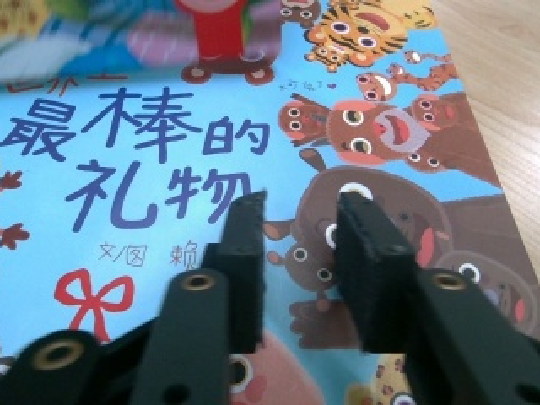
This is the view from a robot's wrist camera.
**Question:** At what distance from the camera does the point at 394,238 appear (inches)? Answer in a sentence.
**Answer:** It's roughly 2.9in from the lens.

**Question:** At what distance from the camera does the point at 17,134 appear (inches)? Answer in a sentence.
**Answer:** It's roughly 5.3in from the lens.

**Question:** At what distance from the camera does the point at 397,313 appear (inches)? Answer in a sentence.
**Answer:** It's roughly 2.8in from the lens.

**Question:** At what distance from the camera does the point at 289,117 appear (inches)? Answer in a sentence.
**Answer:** It's roughly 5.6in from the lens.

